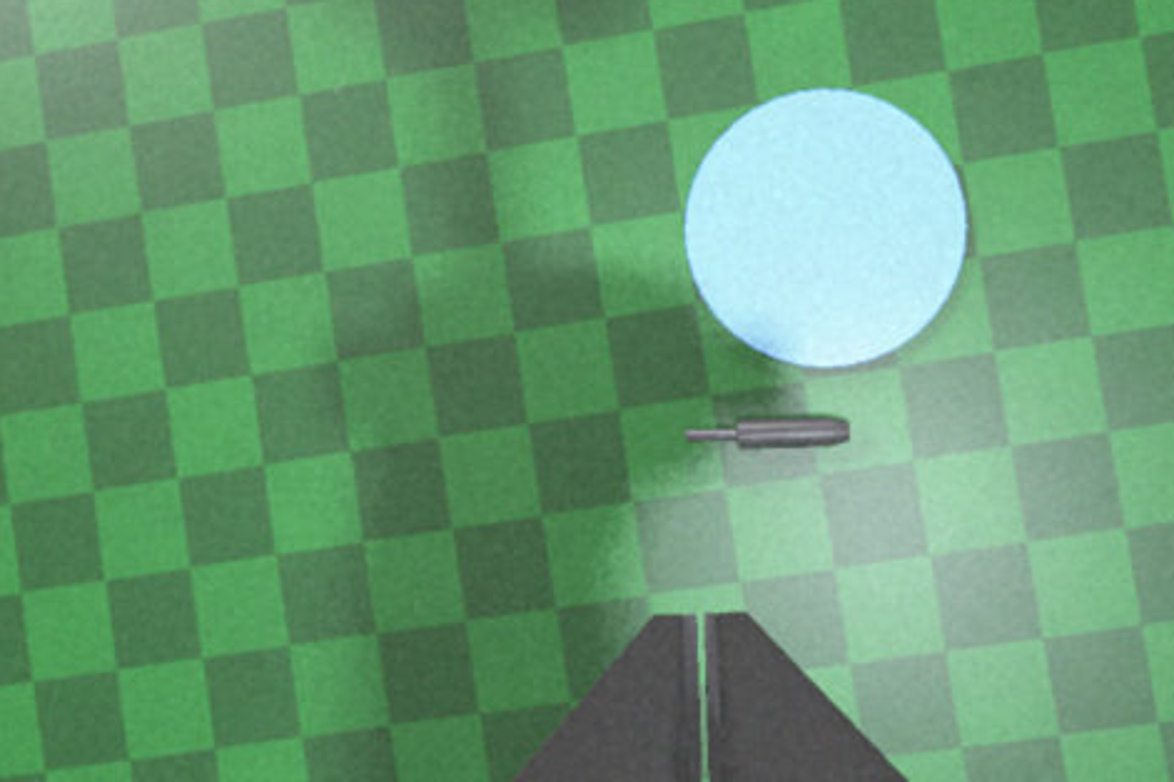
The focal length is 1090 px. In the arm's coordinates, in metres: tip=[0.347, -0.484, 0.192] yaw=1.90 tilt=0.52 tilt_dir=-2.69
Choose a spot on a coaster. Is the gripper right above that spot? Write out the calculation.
Coaster: at (826, 227)
Where the gripper would land: (745, 464)
Gap right in the picture ≈ 0.030 m
Gap up in the picture ≈ 0.081 m
Picture right, in the arm's axes = (cos(yaw), sin(yaw)) = (cos(1.90), sin(1.90)) = (-0.323, 0.946)
Picture up, in the arm's axes = (-sin(yaw), cos(yaw)) = (-0.946, -0.323)
Move = gap right × picture right + gap up × picture up = 0.030 × (-0.323, 0.946) + 0.081 × (-0.946, -0.323) = (-0.086, 0.002) m
Target = tip + move = (0.347, -0.484) + (-0.086, 0.002) = (0.261, -0.482) m
Length of the move = √((-0.086)² + 0.002²) = 0.086 m
Lined up (within 0.02 m)? 0.086 ≥ 0.02, so no
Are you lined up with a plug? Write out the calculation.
Plug: at (778, 432)
Where the gripper would land: (745, 464)
Gap right in the picture ≈ 0.011 m
Gap up in the picture ≈ 0.012 m
Picture right, in the arm's axes = (cos(yaw), sin(yaw)) = (cos(1.90), sin(1.90)) = (-0.323, 0.946)
Picture up, in the arm's axes = (-sin(yaw), cos(yaw)) = (-0.946, -0.323)
Move = gap right × picture right + gap up × picture up = 0.011 × (-0.323, 0.946) + 0.012 × (-0.946, -0.323) = (-0.015, 0.007) m
Target = tip + move = (0.347, -0.484) + (-0.015, 0.007) = (0.332, -0.477) m
Length of the move = √((-0.015)² + 0.007²) = 0.017 m
Lined up (within 0.02 m)? 0.017 < 0.02, so yes
